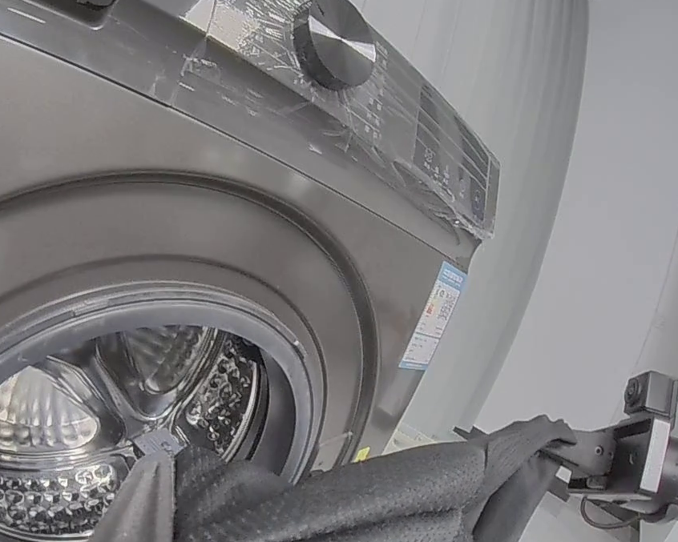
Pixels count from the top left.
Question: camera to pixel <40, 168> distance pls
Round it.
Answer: I'd say 15 cm.

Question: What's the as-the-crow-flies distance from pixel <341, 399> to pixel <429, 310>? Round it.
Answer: Looks like 12 cm.

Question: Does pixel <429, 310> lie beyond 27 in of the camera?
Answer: no

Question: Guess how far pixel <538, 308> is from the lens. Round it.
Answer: Pixel <538, 308> sits about 240 cm away.

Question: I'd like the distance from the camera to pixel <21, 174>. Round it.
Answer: It's about 14 cm away.

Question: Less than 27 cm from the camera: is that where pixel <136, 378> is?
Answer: no

